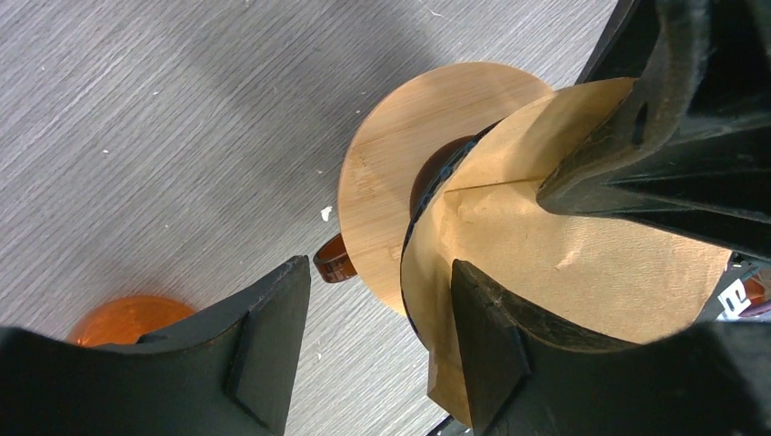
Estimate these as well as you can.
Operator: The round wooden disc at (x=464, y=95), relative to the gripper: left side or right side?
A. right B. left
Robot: A
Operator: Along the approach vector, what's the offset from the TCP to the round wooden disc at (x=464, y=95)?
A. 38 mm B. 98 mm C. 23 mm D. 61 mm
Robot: D
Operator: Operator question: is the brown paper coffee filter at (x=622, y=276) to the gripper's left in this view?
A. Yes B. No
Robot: B
